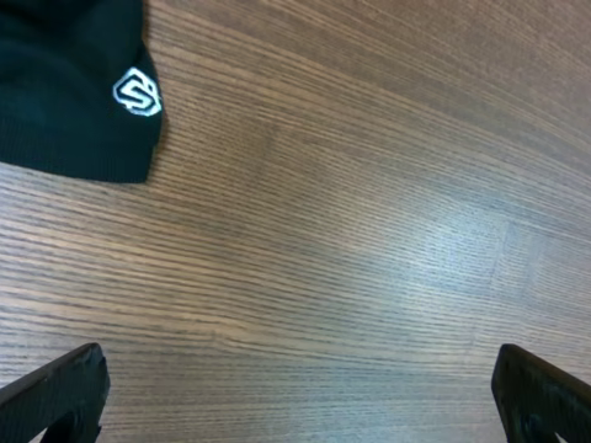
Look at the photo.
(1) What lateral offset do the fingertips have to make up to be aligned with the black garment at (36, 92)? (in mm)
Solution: 84 left
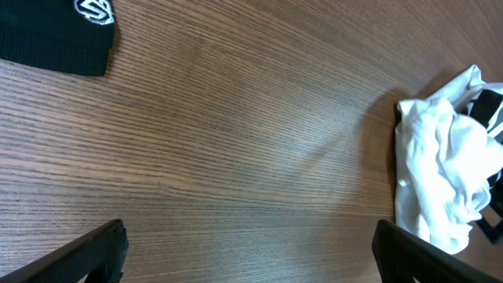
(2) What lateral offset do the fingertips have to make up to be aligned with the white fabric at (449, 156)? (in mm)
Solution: 196 right
